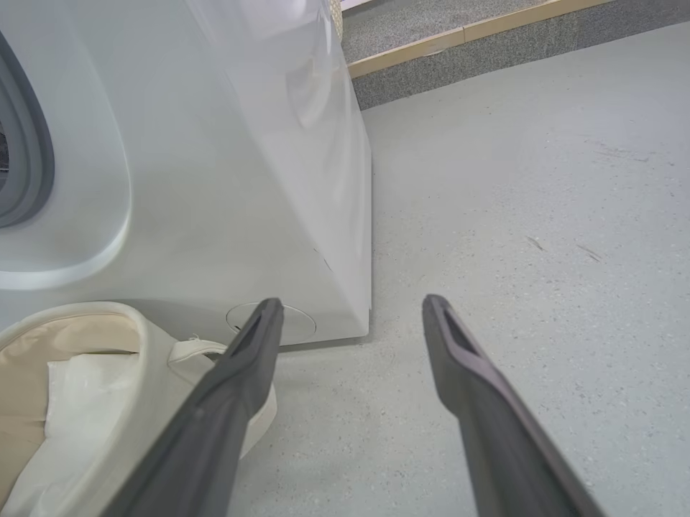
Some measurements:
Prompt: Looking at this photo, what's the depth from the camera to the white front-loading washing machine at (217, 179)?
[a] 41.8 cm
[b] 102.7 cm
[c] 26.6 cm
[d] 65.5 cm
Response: c

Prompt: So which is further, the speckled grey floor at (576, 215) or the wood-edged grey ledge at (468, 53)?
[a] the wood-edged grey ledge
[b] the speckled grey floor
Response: a

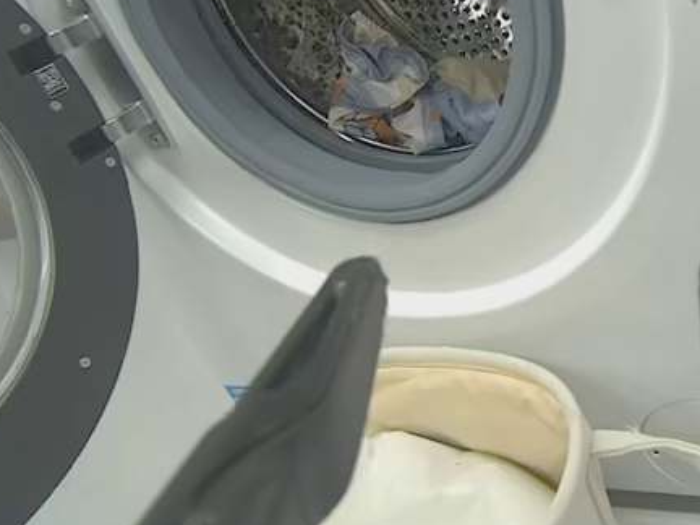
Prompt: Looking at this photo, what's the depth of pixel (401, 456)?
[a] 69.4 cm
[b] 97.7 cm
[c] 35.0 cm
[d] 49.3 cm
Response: a

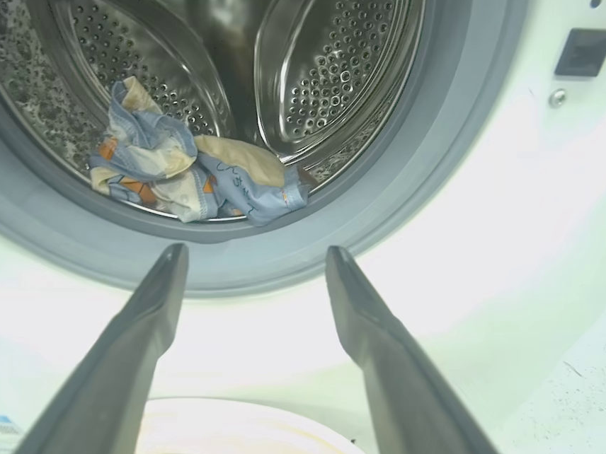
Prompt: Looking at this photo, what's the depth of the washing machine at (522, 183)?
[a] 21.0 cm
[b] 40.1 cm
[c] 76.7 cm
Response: a

